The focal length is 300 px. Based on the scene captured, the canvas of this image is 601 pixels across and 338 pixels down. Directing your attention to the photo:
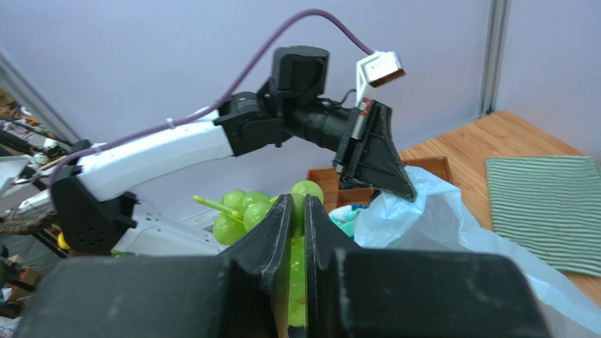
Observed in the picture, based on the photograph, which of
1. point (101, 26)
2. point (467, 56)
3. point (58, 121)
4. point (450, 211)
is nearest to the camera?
point (450, 211)

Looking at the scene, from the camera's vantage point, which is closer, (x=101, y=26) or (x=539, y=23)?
(x=101, y=26)

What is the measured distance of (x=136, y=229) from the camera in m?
0.417

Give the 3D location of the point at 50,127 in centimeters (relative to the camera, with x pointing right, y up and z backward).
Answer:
(-50.0, 8.2, -60.8)

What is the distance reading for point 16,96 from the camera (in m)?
0.561

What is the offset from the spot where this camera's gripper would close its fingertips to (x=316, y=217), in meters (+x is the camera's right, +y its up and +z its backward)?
(0.008, -0.001, 0.040)

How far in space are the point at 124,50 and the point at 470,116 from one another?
2.967 feet

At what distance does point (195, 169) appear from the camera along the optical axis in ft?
2.600

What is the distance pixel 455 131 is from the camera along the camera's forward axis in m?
0.839

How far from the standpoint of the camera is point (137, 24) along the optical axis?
1.831 ft

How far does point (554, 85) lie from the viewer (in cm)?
67.0

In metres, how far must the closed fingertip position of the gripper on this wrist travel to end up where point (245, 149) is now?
0.256

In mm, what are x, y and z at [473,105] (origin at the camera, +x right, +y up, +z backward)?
(509, 181, -867)

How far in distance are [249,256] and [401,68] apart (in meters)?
0.328

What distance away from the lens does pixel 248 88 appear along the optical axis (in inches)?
26.41

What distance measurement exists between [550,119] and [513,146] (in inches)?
3.89

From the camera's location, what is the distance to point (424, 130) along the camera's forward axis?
0.886 m

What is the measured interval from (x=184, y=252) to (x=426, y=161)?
1.906 feet

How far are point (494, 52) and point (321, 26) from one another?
1.528 feet

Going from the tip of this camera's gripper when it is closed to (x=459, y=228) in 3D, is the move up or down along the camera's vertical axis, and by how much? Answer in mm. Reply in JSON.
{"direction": "down", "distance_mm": 55}

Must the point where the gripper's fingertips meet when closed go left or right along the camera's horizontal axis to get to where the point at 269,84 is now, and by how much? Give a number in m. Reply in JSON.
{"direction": "left", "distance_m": 0.034}

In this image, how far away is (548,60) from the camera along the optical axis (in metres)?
0.658

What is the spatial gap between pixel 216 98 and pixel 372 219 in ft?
1.485

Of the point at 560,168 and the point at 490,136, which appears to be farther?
the point at 490,136

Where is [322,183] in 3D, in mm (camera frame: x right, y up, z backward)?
(71, -43, -824)

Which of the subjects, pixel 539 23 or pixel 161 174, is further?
pixel 539 23

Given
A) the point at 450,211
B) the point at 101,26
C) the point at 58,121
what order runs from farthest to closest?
1. the point at 58,121
2. the point at 101,26
3. the point at 450,211
